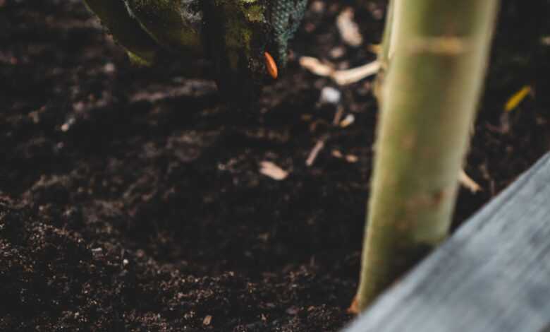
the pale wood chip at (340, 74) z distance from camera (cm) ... 39.1
